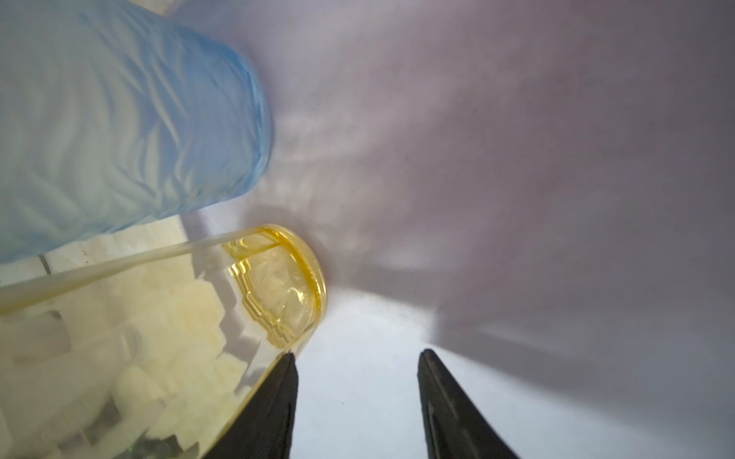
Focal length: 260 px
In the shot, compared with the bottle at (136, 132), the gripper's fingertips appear lower.
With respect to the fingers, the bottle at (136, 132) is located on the left.
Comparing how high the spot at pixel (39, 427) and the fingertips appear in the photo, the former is lower.
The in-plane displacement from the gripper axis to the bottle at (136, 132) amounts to 5.5cm left and 7.6cm up.
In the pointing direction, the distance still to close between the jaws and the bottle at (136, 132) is 0.7cm.
